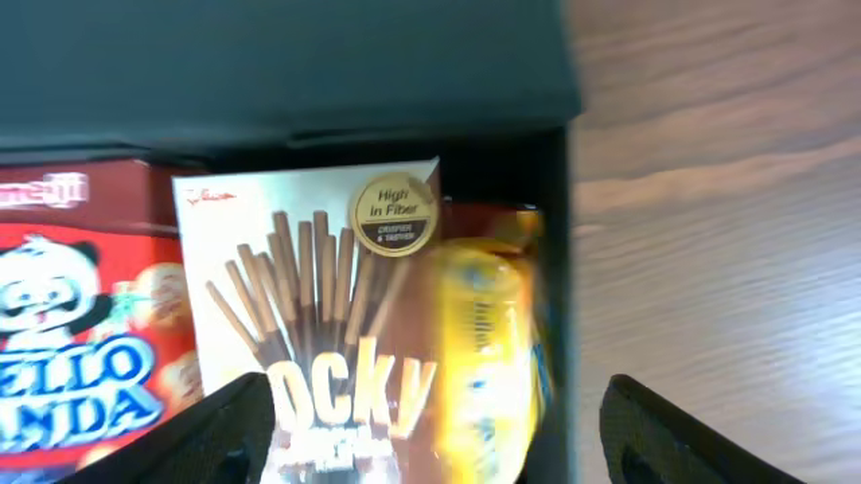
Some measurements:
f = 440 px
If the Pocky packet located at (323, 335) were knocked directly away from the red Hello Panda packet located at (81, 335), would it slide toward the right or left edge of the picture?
right
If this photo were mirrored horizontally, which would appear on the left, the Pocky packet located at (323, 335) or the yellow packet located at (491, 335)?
the yellow packet
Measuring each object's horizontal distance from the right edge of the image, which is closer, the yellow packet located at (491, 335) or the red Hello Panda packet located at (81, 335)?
the yellow packet
